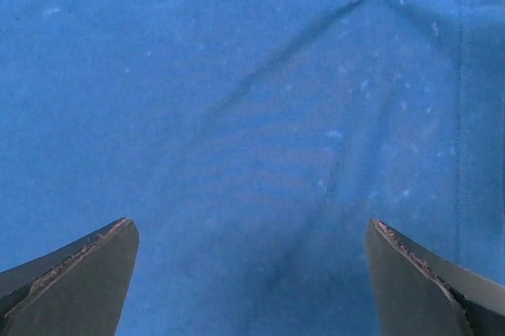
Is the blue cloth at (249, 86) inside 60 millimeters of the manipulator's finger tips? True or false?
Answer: false
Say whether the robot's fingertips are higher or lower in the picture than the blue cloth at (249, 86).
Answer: lower
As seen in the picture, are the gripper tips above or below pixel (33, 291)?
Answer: above
